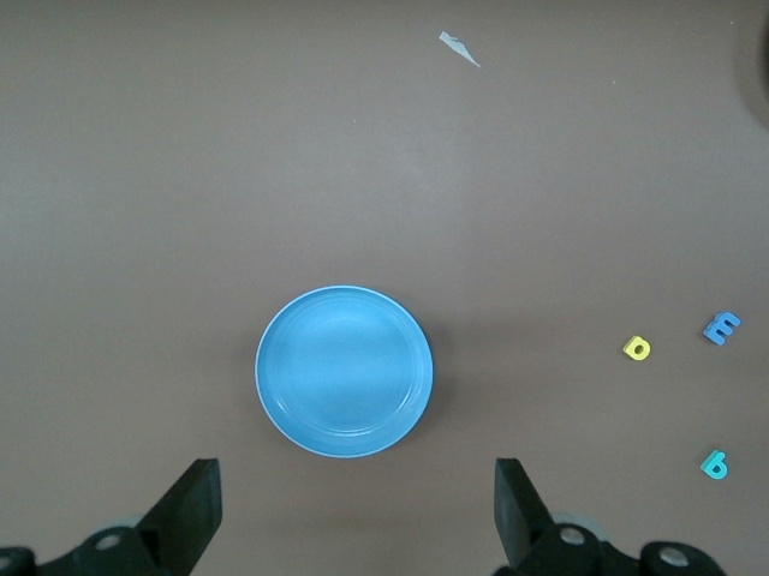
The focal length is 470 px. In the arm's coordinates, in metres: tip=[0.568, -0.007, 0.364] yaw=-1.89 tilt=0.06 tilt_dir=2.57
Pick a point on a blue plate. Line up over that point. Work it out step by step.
Blue plate: at (343, 371)
Where the gripper would land: (383, 304)
Offset right in the picture ≈ -0.050 m
Offset up in the picture ≈ -0.080 m
Picture right, in the arm's axes = (cos(yaw), sin(yaw)) = (cos(-1.89), sin(-1.89)) = (-0.314, -0.949)
Picture up, in the arm's axes = (-sin(yaw), cos(yaw)) = (0.949, -0.314)
Move = offset right × picture right + offset up × picture up = -0.050 × (-0.314, -0.949) + (-0.080) × (0.949, -0.314) = (-0.060, 0.073) m
Goal = tip + move = (0.568, -0.007) + (-0.060, 0.073) = (0.508, 0.066) m
Distance to move = √((-0.060)² + 0.073²) = 0.094 m
Already lined up (within 0.02 m)? 0.094 ≥ 0.02, so no
